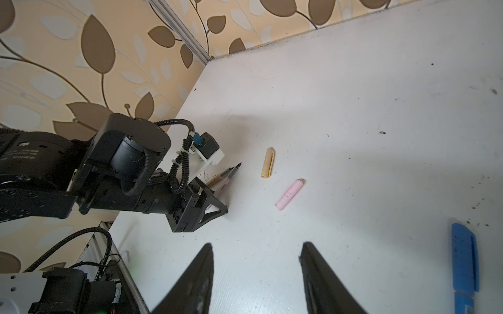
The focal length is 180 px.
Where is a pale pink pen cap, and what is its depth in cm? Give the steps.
Pixel: (297, 184)
Edges: (277, 208), (301, 180)
Apparent size = sqrt((301 - 277)^2 + (208 - 180)^2) = 37 px
Physical size ≈ 5.9 cm
Distance from the camera = focal length * physical size / apparent size = 180 * 5.9 / 37 = 28.7 cm
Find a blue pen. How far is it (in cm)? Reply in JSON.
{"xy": [465, 253], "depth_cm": 17.0}
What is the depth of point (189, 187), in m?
0.283
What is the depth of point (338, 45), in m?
0.399
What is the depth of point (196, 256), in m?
0.083
